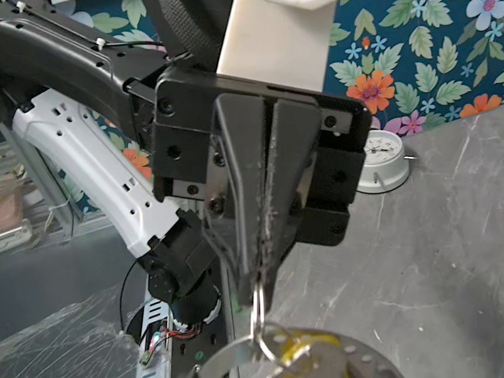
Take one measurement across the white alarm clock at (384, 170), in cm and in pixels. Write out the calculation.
True span ≈ 10.5 cm
Opposite edges: (381, 192), (391, 133)
Span in pixels = √((391 − 381)² + (192 − 133)²) = 60 px
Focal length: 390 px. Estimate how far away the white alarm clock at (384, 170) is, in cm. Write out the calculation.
Distance = focal length × true span / span in pixels = 390 × 10.5 / 60 = 68.2 cm
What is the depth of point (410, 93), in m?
0.828
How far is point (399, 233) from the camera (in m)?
0.587
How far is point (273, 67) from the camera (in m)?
0.179
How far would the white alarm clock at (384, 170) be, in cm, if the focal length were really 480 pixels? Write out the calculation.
Distance = focal length × true span / span in pixels = 480 × 10.5 / 60 = 84.0 cm
